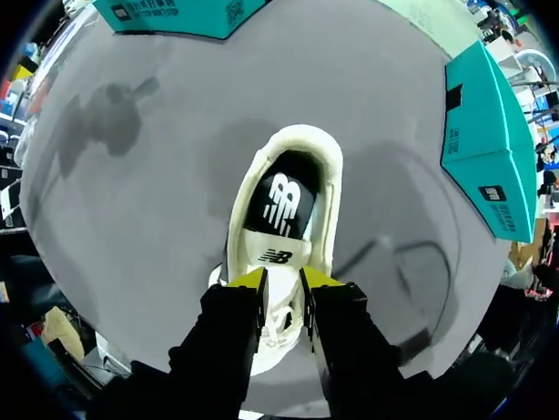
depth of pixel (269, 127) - 215mm
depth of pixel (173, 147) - 208mm
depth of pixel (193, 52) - 198mm
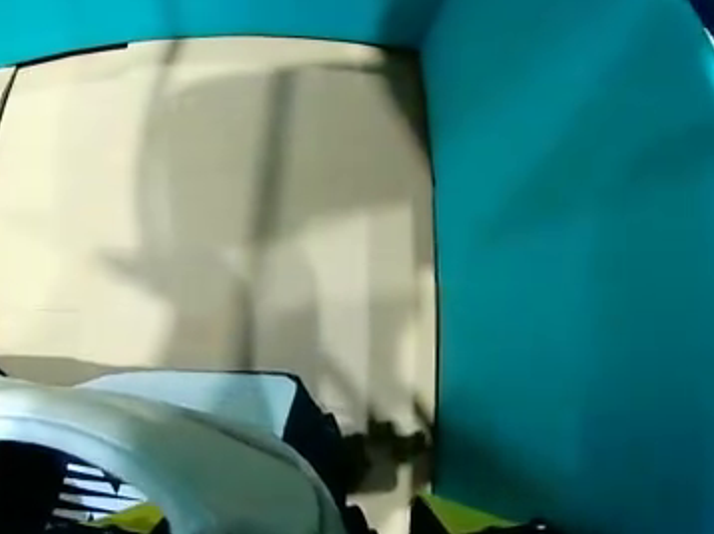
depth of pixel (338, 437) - 148mm
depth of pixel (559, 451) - 87mm
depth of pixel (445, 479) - 145mm
